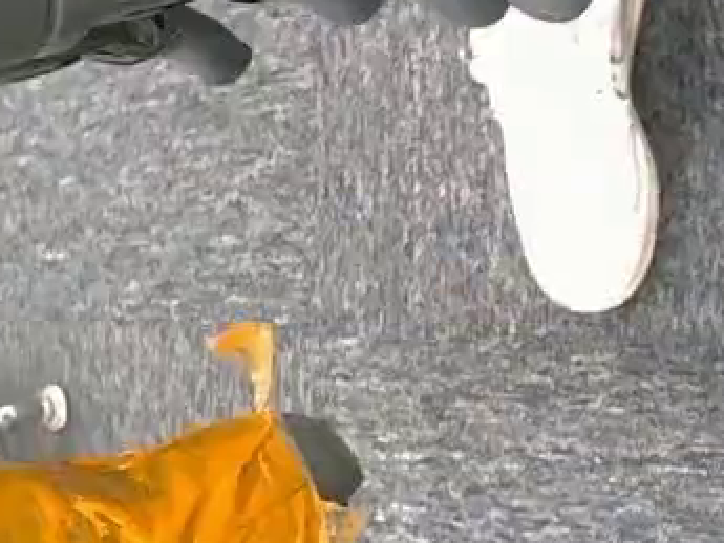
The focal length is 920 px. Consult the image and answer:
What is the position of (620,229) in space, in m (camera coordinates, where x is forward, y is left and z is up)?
(0.616, -0.174, 0.028)

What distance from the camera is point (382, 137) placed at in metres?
0.791

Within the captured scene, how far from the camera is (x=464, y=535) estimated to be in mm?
727

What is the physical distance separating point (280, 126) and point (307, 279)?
151 mm

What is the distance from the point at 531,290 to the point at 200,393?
1.259ft

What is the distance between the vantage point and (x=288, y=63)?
33.94 inches

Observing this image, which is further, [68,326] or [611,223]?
[68,326]

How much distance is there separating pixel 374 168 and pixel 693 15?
288mm

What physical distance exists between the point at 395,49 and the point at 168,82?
30.1 cm

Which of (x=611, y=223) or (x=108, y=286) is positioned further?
(x=108, y=286)

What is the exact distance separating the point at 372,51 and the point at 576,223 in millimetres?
275

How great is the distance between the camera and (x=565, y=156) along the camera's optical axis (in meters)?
0.614

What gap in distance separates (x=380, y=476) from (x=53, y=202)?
1.839ft

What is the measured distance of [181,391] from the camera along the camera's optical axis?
940 mm

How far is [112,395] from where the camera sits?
101.0 cm

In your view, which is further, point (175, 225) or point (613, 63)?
point (175, 225)

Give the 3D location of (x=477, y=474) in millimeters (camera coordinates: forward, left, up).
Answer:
(721, -91, -160)

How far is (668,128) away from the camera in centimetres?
63.7

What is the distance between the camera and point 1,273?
1.150 m

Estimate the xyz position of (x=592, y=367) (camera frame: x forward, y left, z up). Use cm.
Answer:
(66.6, -16.8, -7.0)

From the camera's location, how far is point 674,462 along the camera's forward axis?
628 millimetres
